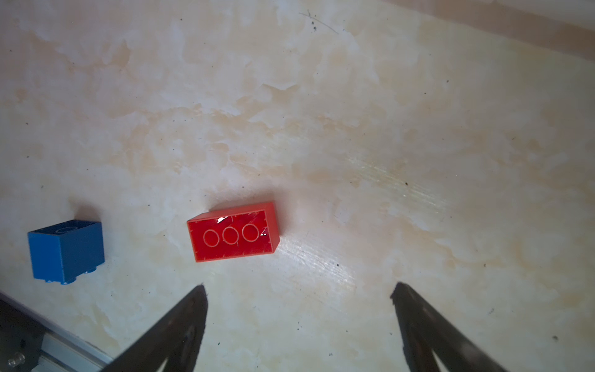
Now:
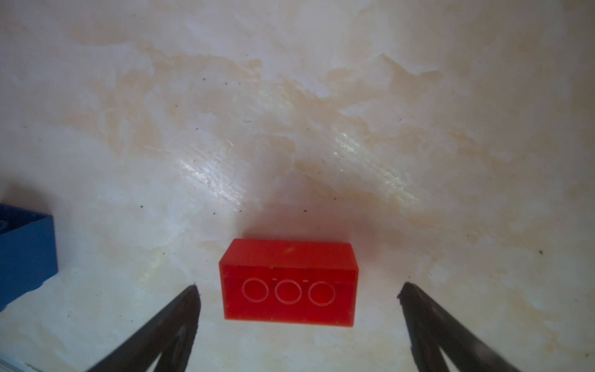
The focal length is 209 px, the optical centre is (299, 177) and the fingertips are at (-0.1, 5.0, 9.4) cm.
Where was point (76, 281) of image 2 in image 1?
[115, 266]
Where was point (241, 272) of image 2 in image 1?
[200, 226]
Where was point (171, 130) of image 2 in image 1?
[160, 153]
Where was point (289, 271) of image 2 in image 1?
[228, 220]
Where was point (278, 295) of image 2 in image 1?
[225, 239]
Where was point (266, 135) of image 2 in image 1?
[211, 144]
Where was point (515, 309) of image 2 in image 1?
[408, 234]
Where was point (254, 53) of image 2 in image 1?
[196, 100]
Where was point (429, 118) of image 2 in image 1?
[300, 112]
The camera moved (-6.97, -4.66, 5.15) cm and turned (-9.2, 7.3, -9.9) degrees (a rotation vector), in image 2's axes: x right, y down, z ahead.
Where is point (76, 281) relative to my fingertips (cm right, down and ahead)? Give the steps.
Match in image 1: (115, 266)
Lens distortion: small
Corrected for the turn = (115, 266) rotated by (9.2, -7.3, 9.9) degrees = (60, 200)
Disparity in y = 200 - 281 = -81 px
Pixels from centre = 200 - 177 = 23 px
Depth = (focal length * move down - pixels from centre * move ahead) / disparity = (209 * (-4.66) - 23 * 5.15) / (-81) = (-973.94 - 118.45) / (-81) = -1092.39 / (-81) = 13.5 cm
Right of the camera ~ -14.5 cm
Down from the camera ~ 6.3 cm
From the fingertips = (right, down, depth) - fingertips = (-14.5, 6.3, 13.5) - (-0.1, 5.0, 9.4) = (-14.4, 1.3, 4.1) cm
If I closed now, would that point be between the fingertips? no
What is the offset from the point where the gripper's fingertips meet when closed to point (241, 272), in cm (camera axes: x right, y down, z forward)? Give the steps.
Match in image 1: (200, 226)
Lens distortion: small
Corrected for the turn = (200, 226) rotated by (9.2, -7.3, 9.9) degrees = (163, 173)
Disparity in y = 173 - 272 = -99 px
Pixels from centre = 173 - 177 = -4 px
Depth = (focal length * move down - pixels from centre * move ahead) / disparity = (209 * (-4.66) - (-4) * 5.15) / (-99) = (-973.94 - (-20.6)) / (-99) = -953.34 / (-99) = 9.6 cm
Right of the camera ~ -2.7 cm
Down from the camera ~ 4.1 cm
From the fingertips = (right, down, depth) - fingertips = (-2.7, 4.1, 9.6) - (-0.1, 5.0, 9.4) = (-2.6, -0.9, 0.2) cm
If I closed now, would that point be between the fingertips? maybe
